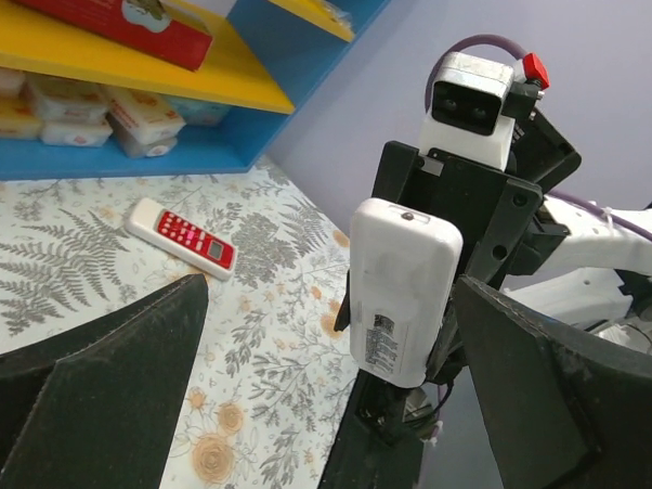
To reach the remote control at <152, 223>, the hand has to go left.
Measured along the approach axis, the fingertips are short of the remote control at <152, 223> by 23 centimetres.
